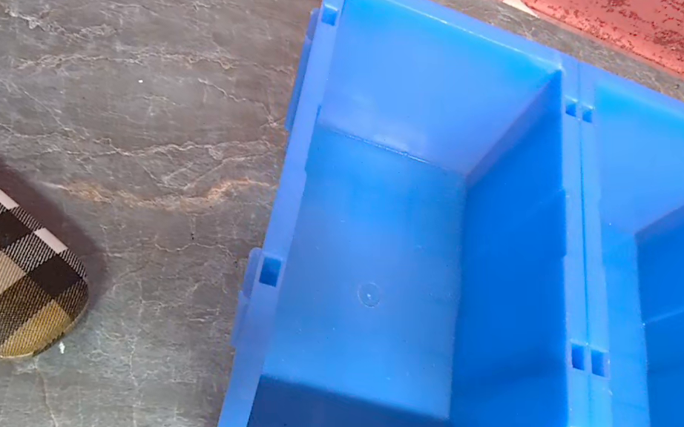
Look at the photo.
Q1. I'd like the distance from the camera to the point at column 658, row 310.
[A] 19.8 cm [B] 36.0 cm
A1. B

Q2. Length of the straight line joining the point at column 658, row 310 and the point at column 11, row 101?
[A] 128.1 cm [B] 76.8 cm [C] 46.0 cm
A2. C

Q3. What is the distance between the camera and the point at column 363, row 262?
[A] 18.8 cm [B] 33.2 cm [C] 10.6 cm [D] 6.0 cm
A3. B

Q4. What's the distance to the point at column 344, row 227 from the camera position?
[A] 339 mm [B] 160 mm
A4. A

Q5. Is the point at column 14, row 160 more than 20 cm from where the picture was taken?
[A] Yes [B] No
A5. A

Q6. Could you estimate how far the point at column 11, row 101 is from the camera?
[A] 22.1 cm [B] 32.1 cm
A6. B

